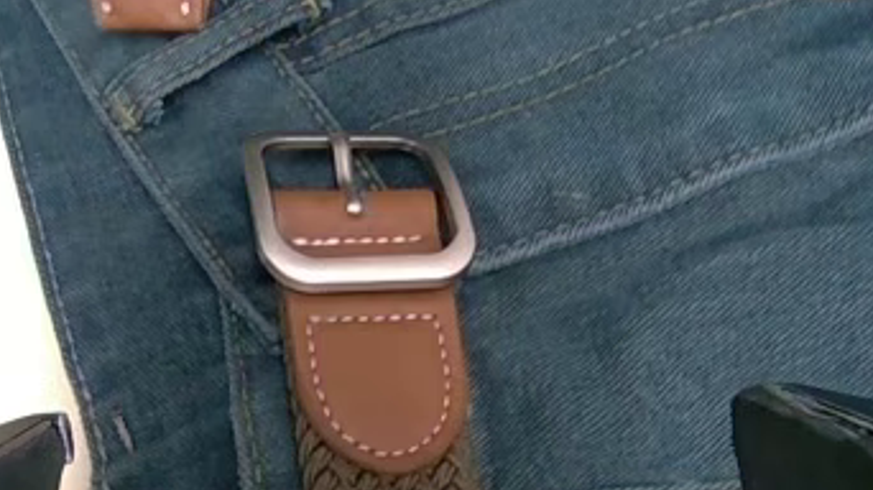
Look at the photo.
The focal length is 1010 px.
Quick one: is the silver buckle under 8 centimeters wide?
yep

